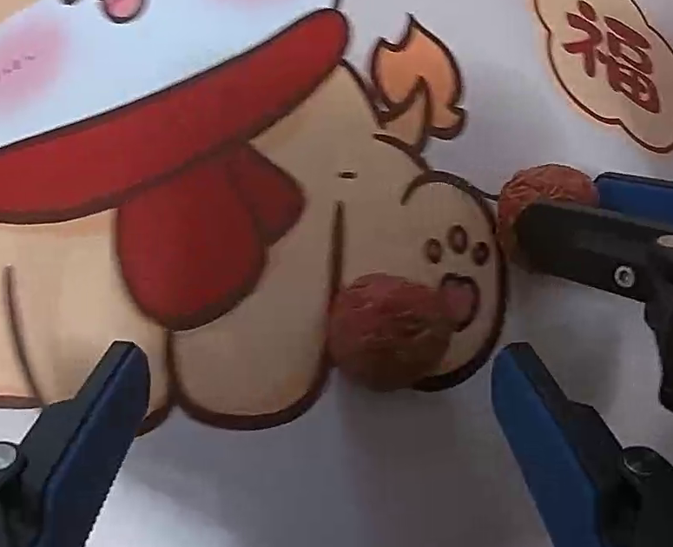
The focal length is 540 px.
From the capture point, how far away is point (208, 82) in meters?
0.158

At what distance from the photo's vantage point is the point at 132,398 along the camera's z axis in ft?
0.351

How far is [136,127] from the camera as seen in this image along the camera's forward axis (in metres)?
0.152

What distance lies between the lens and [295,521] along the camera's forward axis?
0.137m

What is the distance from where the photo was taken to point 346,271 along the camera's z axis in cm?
15.3

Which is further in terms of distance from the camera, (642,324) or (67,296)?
(642,324)

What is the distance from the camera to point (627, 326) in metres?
0.164

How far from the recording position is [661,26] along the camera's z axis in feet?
0.651

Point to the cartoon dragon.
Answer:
(160,110)

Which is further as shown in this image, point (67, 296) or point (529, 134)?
point (529, 134)

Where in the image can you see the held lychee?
[543,189]

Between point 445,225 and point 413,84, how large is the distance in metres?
0.049

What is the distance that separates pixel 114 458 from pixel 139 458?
43 millimetres

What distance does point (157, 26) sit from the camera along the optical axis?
0.160m

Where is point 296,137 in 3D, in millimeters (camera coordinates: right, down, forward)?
(-12, -41, 159)

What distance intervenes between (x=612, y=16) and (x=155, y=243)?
209 millimetres

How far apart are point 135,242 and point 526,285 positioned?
0.389ft

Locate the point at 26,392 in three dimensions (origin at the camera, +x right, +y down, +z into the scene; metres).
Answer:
(-0.088, 0.036, 0.132)
